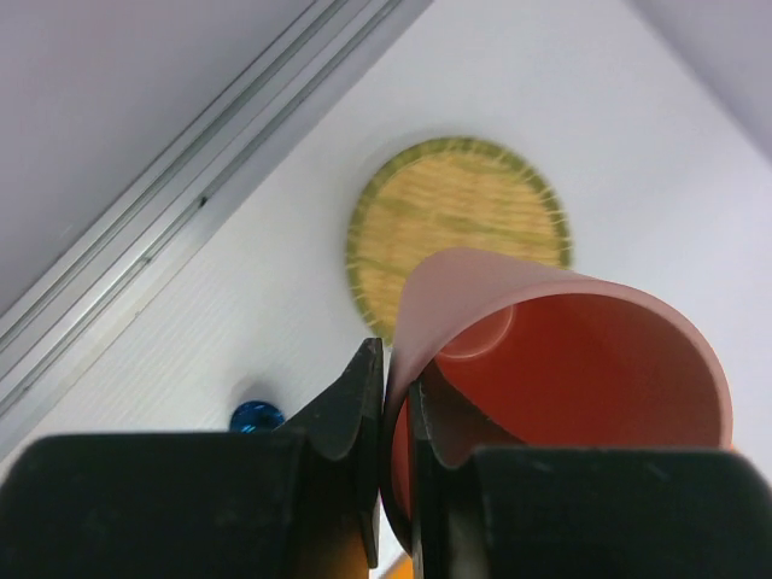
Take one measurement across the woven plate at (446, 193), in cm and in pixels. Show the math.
True size ≈ 17.1 cm
Edges: (347, 268), (546, 182)
Size in the image = √((546 − 347)² + (268 − 182)²) = 217 px
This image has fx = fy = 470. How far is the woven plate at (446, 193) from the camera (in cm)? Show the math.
Distance = focal length × true size / size in the image = 470 × 17.1 / 217 = 37.0 cm
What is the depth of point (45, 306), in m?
0.33
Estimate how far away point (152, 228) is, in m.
0.34
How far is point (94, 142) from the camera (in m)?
0.28
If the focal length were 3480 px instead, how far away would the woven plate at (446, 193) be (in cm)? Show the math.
Distance = focal length × true size / size in the image = 3480 × 17.1 / 217 = 274.2 cm
